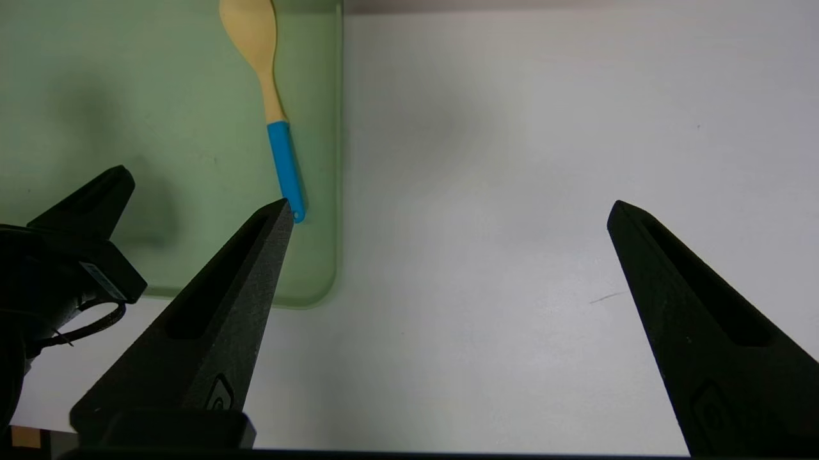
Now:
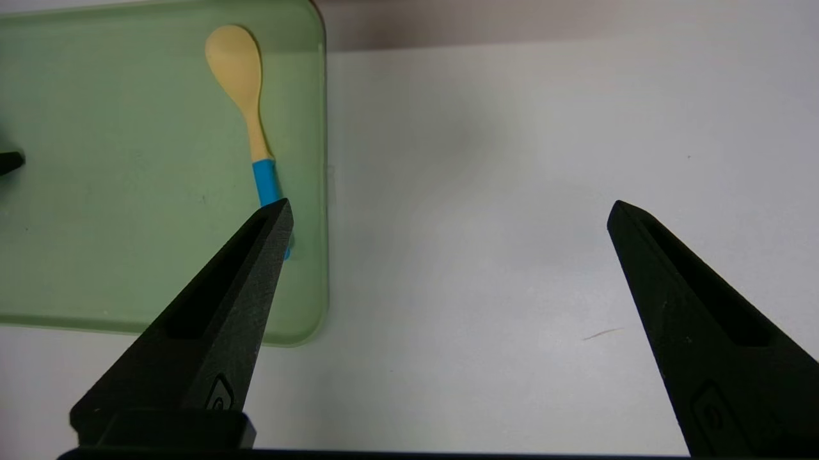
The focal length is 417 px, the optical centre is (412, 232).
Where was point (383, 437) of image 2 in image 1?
[393, 398]
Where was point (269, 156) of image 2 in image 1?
[283, 118]
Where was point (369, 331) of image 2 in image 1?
[381, 295]
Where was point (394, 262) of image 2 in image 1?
[408, 226]
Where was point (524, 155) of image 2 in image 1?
[539, 123]
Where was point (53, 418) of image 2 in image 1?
[56, 381]
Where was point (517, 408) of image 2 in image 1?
[525, 369]
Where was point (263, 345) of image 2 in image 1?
[275, 308]
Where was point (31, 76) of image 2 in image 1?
[30, 29]
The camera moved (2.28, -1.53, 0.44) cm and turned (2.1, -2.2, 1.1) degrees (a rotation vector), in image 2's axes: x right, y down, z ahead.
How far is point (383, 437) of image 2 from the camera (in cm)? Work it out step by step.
Same point in image 1: (393, 398)
Lens distortion: small
Corrected for the turn = (393, 398) rotated by (-2.1, 2.2, -1.1) degrees = (412, 416)
Disparity in x = 412 - 383 = 29 px
Pixels from centre = 412 - 412 = 0 px
Depth = (focal length * move right - pixels from centre * move ahead) / disparity = (417 * 2.28 - 0 * 0.44) / 29 = (950.76 - 0) / 29 = 950.76 / 29 = 32.8 cm
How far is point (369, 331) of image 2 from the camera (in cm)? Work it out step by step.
Same point in image 1: (381, 295)
Lens distortion: small
Corrected for the turn = (381, 295) rotated by (-2.1, 2.2, -1.1) degrees = (398, 311)
Disparity in x = 398 - 369 = 29 px
Pixels from centre = 398 - 412 = -14 px
Depth = (focal length * move right - pixels from centre * move ahead) / disparity = (417 * 2.28 - (-14) * 0.44) / 29 = (950.76 - (-6.16)) / 29 = 956.92 / 29 = 33.0 cm
